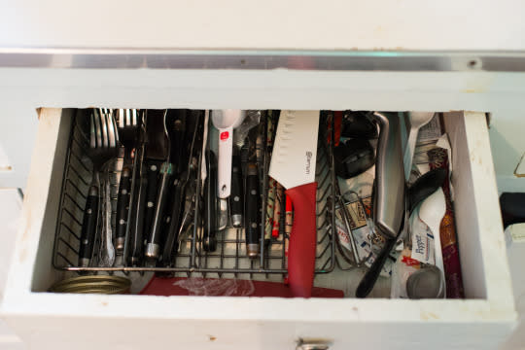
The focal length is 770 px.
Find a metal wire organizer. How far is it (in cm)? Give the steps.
Location: (192, 241)
Edge pixels: (58, 212), (332, 226)
Size in the image = sqrt((332 - 58)^2 + (226 - 212)^2) = 274 px
Physical size ≈ 32.6 cm
Depth = focal length * physical size / size in the image = 770 * 32.6 / 274 = 91.6 cm
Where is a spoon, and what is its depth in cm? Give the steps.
Location: (226, 146)
Edge pixels: (223, 197), (227, 109)
Size in the image = sqrt((227 - 223)^2 + (197 - 109)^2) = 88 px
Physical size ≈ 10.8 cm
Depth = focal length * physical size / size in the image = 770 * 10.8 / 88 = 94.5 cm
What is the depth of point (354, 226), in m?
0.918
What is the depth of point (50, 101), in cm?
82.8
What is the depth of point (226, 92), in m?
0.793
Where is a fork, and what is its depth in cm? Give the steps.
Location: (98, 159)
Edge pixels: (88, 264), (104, 111)
Size in the image = sqrt((104 - 88)^2 + (264 - 111)^2) = 154 px
Physical size ≈ 18.7 cm
Depth = focal length * physical size / size in the image = 770 * 18.7 / 154 = 93.5 cm
